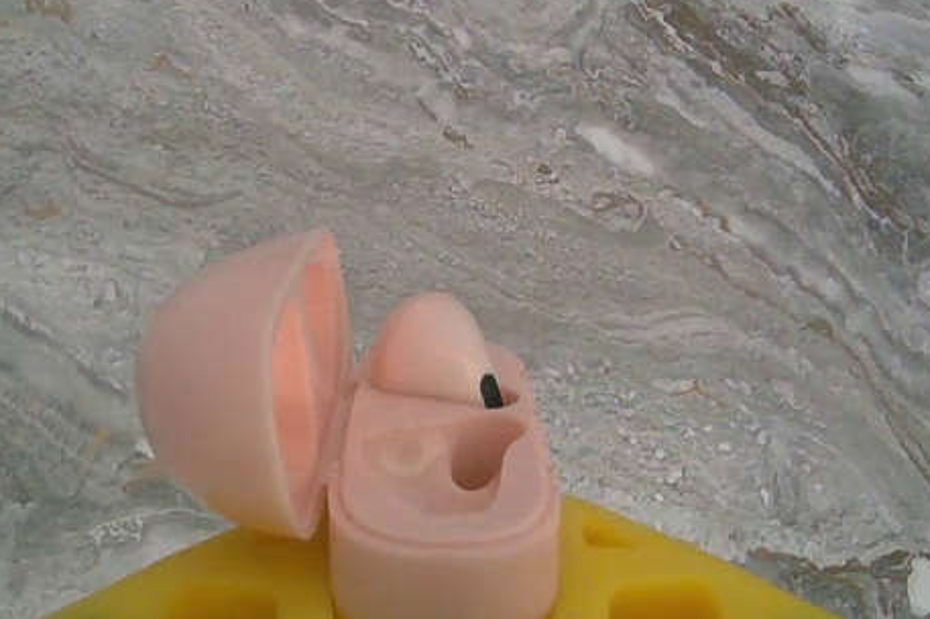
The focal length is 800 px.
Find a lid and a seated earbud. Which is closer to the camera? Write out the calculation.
Lid: pixel (245, 351), depth ≈ 6.3 cm
Seated earbud: pixel (430, 355), depth ≈ 8.5 cm
Comparison: 6.3 < 8.5
Closer to the camera: lid
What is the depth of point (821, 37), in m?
0.366
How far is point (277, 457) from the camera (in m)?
0.062
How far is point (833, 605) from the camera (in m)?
0.245
